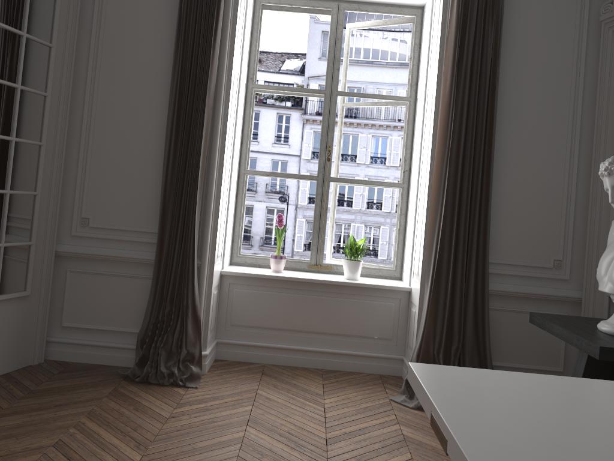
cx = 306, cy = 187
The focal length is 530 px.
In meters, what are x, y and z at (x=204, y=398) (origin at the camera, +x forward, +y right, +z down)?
(3.30, -0.64, 1.31)

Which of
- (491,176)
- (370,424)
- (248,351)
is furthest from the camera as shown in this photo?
(248,351)

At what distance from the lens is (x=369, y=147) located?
735 cm

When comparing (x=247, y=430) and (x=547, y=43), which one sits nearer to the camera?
(x=247, y=430)

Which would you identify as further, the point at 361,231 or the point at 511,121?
the point at 361,231

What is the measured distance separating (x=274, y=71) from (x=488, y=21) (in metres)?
4.07

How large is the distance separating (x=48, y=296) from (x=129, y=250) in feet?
2.03

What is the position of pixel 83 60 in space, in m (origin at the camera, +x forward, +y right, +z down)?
(3.86, -1.63, -0.92)

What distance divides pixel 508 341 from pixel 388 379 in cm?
91

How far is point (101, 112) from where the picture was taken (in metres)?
3.85

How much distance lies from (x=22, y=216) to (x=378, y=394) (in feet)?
8.74

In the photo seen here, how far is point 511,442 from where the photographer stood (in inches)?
48.7

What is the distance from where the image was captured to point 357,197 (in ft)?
24.1

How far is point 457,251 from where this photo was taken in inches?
145

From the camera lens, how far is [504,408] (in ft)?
4.77

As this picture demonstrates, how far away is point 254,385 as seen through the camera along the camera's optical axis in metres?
3.62

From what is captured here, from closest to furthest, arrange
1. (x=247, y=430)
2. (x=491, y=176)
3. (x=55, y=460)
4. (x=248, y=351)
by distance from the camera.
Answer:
1. (x=55, y=460)
2. (x=247, y=430)
3. (x=491, y=176)
4. (x=248, y=351)

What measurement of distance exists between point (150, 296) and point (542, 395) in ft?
9.09

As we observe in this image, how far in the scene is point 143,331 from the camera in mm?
3669

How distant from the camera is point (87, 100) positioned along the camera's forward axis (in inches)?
151

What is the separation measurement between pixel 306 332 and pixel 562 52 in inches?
111

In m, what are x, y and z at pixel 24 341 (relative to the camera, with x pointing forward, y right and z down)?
(3.55, -1.89, 1.03)

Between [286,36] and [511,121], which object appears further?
[286,36]
